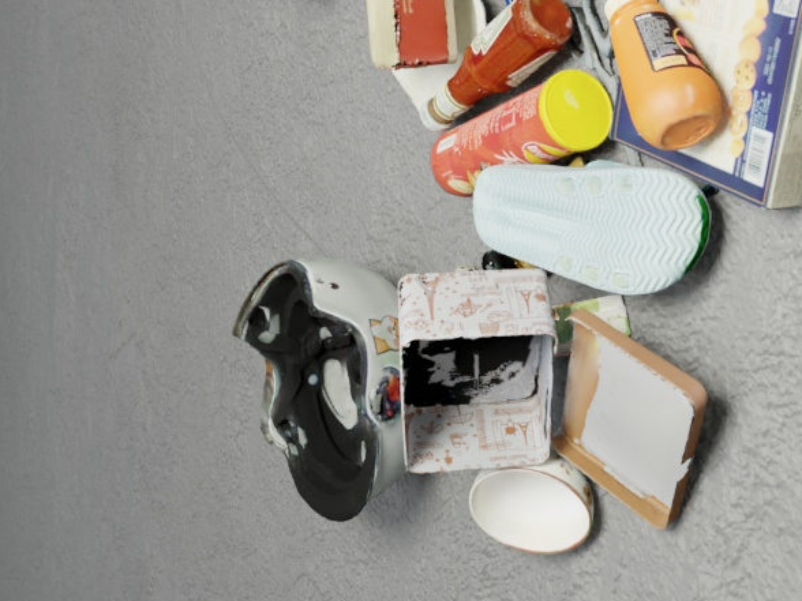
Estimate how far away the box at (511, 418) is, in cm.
104.8
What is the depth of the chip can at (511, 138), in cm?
114.7
